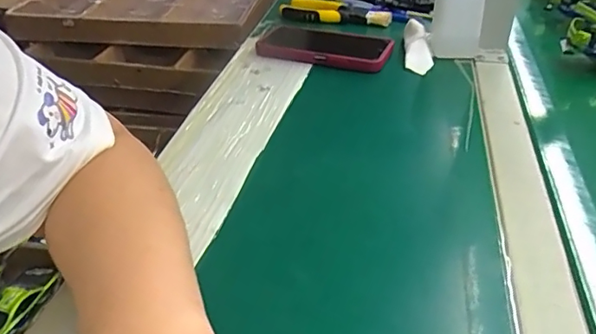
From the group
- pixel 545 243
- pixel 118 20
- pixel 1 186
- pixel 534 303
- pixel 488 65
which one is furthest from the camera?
pixel 118 20

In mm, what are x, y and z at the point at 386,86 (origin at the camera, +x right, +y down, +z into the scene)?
(105, -96, 619)

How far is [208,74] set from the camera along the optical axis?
889 millimetres

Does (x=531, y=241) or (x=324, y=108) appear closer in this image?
(x=531, y=241)

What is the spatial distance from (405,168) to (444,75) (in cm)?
17.7

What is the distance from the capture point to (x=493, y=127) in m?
0.515

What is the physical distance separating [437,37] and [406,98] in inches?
4.74

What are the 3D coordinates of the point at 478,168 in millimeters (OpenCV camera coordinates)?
(162, 1, 470)

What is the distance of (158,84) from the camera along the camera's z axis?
918 millimetres

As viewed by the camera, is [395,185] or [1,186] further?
[395,185]

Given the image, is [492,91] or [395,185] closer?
[395,185]

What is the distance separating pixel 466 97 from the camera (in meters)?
0.579

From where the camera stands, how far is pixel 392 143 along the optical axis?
534mm

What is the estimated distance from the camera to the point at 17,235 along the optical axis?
32.4cm

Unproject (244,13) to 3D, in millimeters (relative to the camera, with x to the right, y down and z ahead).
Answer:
(-97, -280, 954)

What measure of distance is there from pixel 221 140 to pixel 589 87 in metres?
0.443

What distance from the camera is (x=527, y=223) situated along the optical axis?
402 mm

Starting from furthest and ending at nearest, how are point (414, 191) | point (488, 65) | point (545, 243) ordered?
1. point (488, 65)
2. point (414, 191)
3. point (545, 243)

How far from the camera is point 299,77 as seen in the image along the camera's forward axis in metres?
0.619

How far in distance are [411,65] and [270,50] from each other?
7.02 inches

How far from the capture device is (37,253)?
0.678 m

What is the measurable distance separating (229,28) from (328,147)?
18.07 inches

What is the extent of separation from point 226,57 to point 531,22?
0.511 metres
